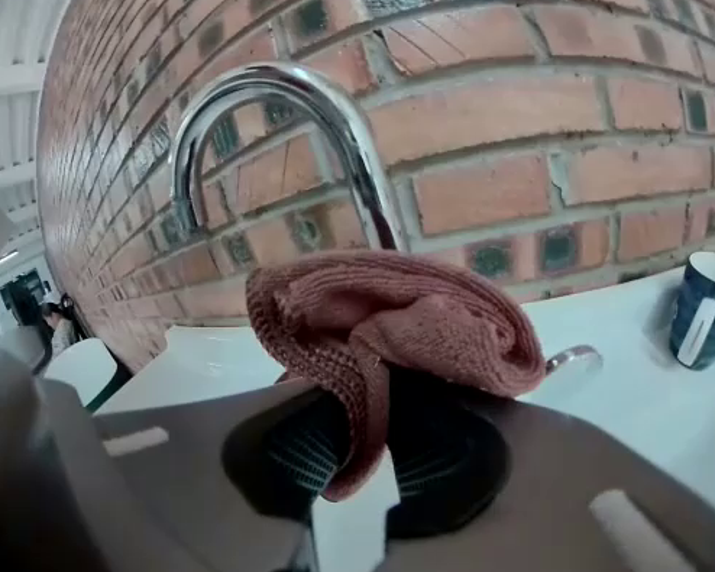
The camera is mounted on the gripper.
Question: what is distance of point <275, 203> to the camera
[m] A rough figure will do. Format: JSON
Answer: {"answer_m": 0.20}

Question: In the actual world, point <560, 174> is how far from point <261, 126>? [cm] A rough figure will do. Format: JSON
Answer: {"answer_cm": 26}

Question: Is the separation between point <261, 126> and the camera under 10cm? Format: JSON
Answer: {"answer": false}

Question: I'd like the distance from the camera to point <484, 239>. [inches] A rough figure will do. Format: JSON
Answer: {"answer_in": 6}

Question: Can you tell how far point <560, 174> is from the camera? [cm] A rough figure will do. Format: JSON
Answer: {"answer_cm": 12}

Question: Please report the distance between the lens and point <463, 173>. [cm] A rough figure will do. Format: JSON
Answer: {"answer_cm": 14}

